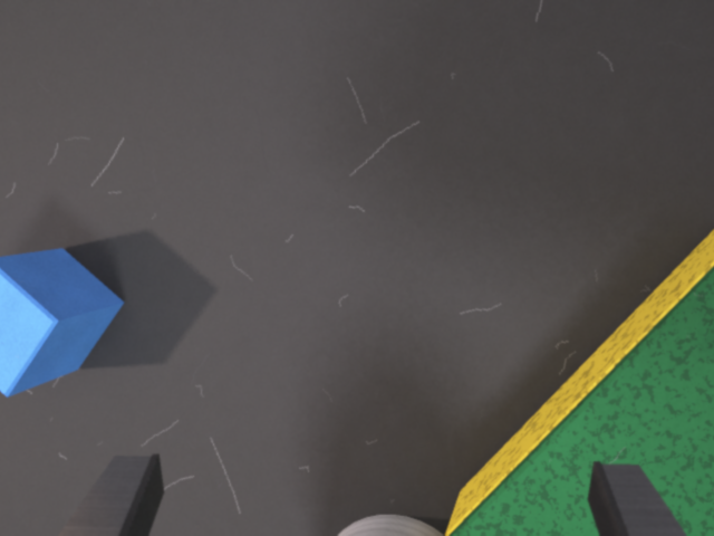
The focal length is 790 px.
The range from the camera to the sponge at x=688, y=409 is 17.0 centimeters.
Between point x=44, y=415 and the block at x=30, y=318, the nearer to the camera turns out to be the block at x=30, y=318.
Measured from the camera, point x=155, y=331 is 24.4 centimeters away.
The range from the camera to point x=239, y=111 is 23.0 centimeters.
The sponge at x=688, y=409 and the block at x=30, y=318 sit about 16.6 centimeters from each other.
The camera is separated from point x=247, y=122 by 22.9 centimeters.
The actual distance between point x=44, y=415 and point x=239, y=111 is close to 11.8 centimeters.
